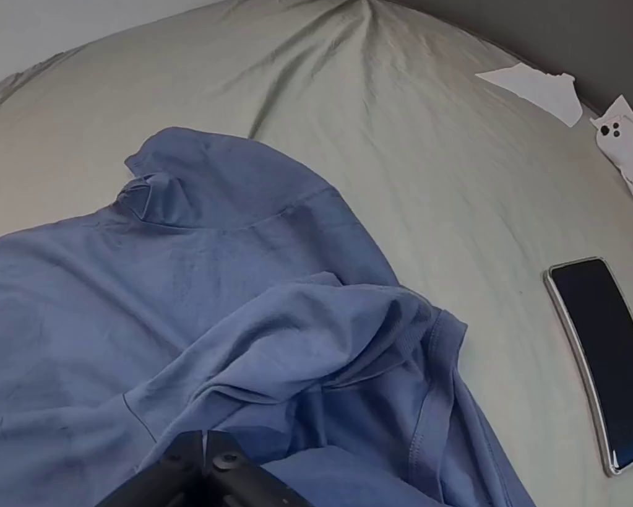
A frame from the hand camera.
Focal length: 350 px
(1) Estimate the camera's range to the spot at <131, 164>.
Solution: 0.330 m
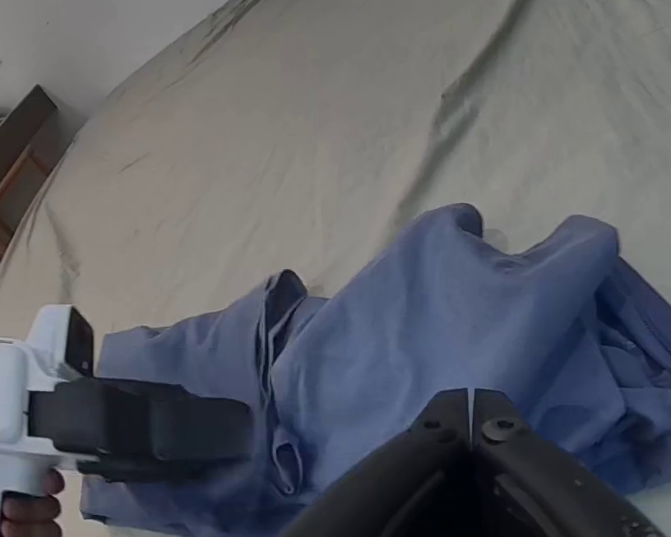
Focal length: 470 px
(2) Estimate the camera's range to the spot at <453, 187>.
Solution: 0.311 m
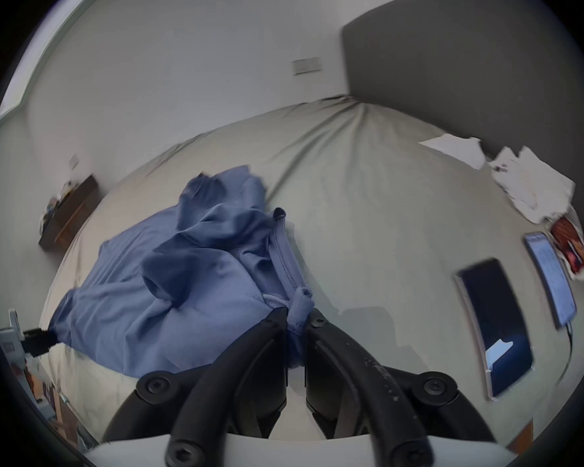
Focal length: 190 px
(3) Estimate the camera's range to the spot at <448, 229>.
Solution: 0.192 m
